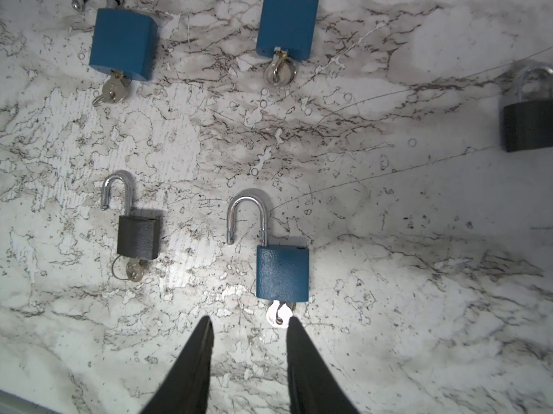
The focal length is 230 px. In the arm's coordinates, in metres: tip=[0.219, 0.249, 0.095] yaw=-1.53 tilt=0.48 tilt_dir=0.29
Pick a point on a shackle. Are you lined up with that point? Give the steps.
Shackle: pixel (244, 197)
Going straight down, the gripper lands at: (262, 275)
Error right in the image: about -0.014 m
Error up in the image: about 0.052 m
Image right, in the arm's axes = (cos(yaw), sin(yaw)) = (cos(-1.53), sin(-1.53)) = (0.041, -0.999)
Image up, in the arm's axes = (-sin(yaw), cos(yaw)) = (0.999, 0.041)
Move = error right * image right + error up * image up = -0.014 * (0.041, -0.999) + 0.052 * (0.999, 0.041) = (0.051, 0.016) m
Goal = tip + move = (0.219, 0.249) + (0.051, 0.016) = (0.270, 0.265) m
Distance to move = sqrt(0.051^2 + 0.016^2) = 0.053 m
Lined up (within 0.02 m)? 0.053 >= 0.02, so no
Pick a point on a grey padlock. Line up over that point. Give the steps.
Grey padlock: pixel (138, 237)
Going straight down, the gripper lands at: (262, 275)
Error right in the image: about -0.092 m
Error up in the image: about 0.023 m
Image right, in the arm's axes = (cos(yaw), sin(yaw)) = (cos(-1.53), sin(-1.53)) = (0.041, -0.999)
Image up, in the arm's axes = (-sin(yaw), cos(yaw)) = (0.999, 0.041)
Move = error right * image right + error up * image up = -0.092 * (0.041, -0.999) + 0.023 * (0.999, 0.041) = (0.019, 0.093) m
Goal = tip + move = (0.219, 0.249) + (0.019, 0.093) = (0.238, 0.342) m
Distance to move = sqrt(0.019^2 + 0.093^2) = 0.095 m
Lined up already (within 0.02 m)? 0.095 >= 0.02, so no
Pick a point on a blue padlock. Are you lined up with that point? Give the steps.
Blue padlock: pixel (124, 30)
Going straight down, the gripper lands at: (262, 275)
Error right in the image: about -0.097 m
Error up in the image: about 0.163 m
Image right, in the arm's axes = (cos(yaw), sin(yaw)) = (cos(-1.53), sin(-1.53)) = (0.041, -0.999)
Image up, in the arm's axes = (-sin(yaw), cos(yaw)) = (0.999, 0.041)
Move = error right * image right + error up * image up = -0.097 * (0.041, -0.999) + 0.163 * (0.999, 0.041) = (0.159, 0.104) m
Goal = tip + move = (0.219, 0.249) + (0.159, 0.104) = (0.378, 0.353) m
Distance to move = sqrt(0.159^2 + 0.104^2) = 0.190 m
Lined up (within 0.02 m)? 0.190 >= 0.02, so no
